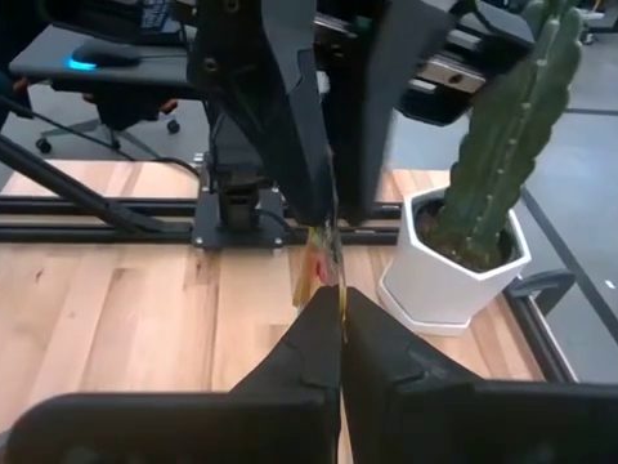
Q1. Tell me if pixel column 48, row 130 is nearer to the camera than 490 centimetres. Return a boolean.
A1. true

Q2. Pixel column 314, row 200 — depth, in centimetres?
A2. 12

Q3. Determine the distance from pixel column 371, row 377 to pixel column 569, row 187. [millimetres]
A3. 2604

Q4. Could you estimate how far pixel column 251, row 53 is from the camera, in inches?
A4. 6

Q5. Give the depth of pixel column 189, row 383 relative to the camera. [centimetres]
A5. 44

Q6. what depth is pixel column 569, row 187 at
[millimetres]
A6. 2263

